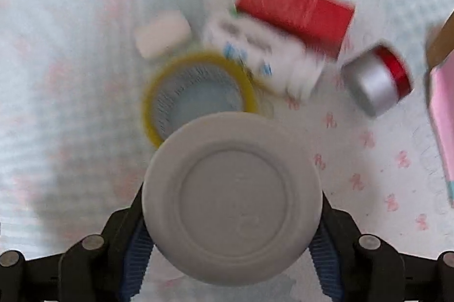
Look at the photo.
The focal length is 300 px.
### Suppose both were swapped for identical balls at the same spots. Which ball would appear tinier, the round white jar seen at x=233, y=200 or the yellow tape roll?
The yellow tape roll.

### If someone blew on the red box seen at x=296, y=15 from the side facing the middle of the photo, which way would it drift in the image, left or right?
Right.

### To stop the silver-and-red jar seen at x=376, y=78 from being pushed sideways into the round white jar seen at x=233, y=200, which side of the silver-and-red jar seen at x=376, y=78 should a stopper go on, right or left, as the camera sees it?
Left.

